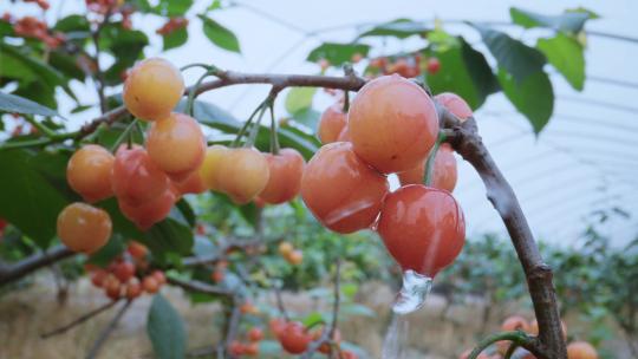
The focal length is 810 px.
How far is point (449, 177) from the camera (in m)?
0.207
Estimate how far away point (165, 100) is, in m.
0.221
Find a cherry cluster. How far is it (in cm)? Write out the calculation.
Pixel: (384, 152)
Edge pixels: (360, 91), (429, 275)
Apparent size = sqrt((429 - 360)^2 + (275 - 91)^2) = 197 px
Actual size ≈ 4.4 cm
Distance = focal length * actual size / apparent size = 810 * 4.4 / 197 = 18.1 cm
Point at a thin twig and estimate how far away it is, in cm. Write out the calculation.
Pixel: (78, 320)
Edge pixels: (41, 338), (116, 301)
Apparent size = sqrt((116 - 41)^2 + (338 - 301)^2) = 84 px
Actual size ≈ 4.9 cm
Distance = focal length * actual size / apparent size = 810 * 4.9 / 84 = 47.3 cm
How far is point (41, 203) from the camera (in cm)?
30.8
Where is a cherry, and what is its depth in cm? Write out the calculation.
Pixel: (392, 124)
Edge pixels: (385, 76), (399, 171)
Apparent size = sqrt((399 - 385)^2 + (171 - 76)^2) = 96 px
Actual size ≈ 2.2 cm
Distance = focal length * actual size / apparent size = 810 * 2.2 / 96 = 18.6 cm
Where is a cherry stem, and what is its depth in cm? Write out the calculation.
Pixel: (433, 158)
Edge pixels: (425, 184), (441, 131)
Apparent size = sqrt((441 - 425)^2 + (184 - 131)^2) = 55 px
Actual size ≈ 1.3 cm
Distance = focal length * actual size / apparent size = 810 * 1.3 / 55 = 19.1 cm
